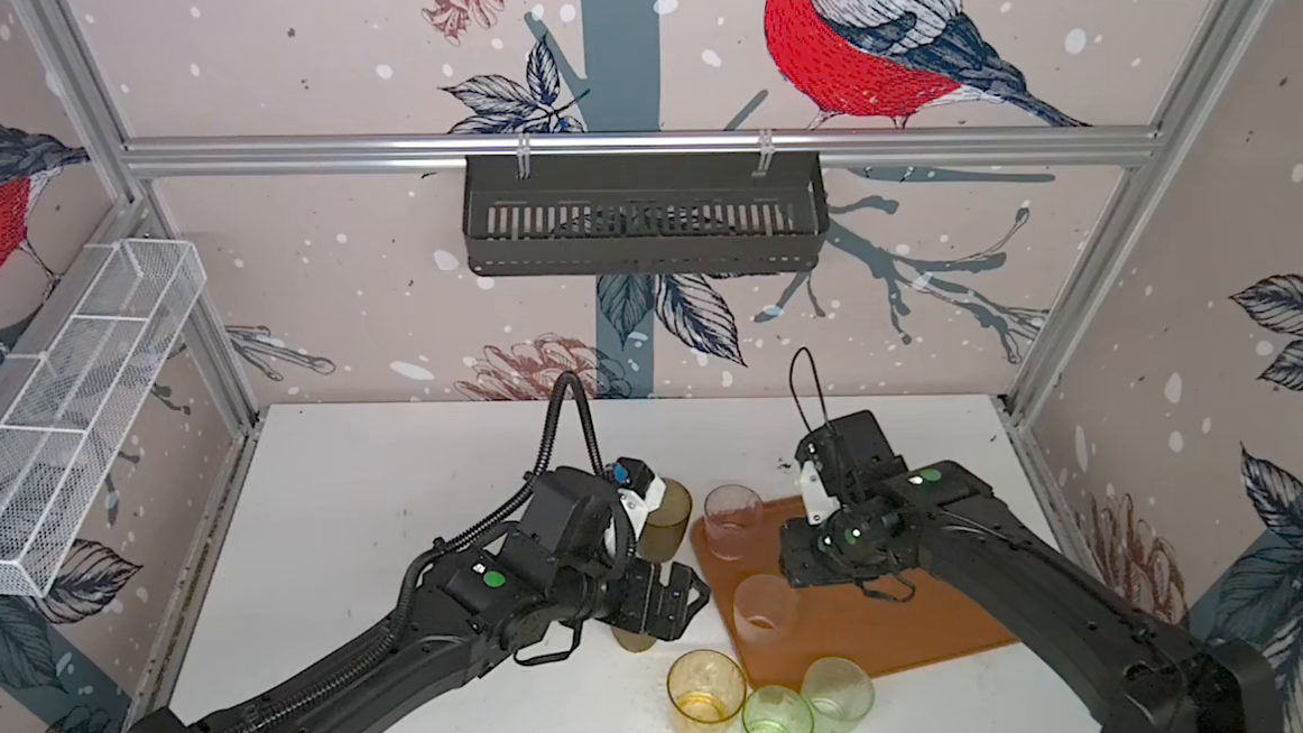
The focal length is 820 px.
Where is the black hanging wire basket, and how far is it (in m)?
(760, 211), 0.954 m
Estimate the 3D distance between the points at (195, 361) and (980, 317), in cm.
111.4
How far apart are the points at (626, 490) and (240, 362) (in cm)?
75.9
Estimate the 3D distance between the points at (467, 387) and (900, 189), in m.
0.66
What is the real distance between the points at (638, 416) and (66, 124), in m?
0.79
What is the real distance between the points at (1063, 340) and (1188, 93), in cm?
35.3
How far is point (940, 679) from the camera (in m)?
0.95
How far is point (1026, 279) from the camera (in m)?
1.10
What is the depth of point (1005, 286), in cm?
110.6
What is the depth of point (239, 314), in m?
1.14
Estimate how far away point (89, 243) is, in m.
0.90
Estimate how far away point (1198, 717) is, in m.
0.50
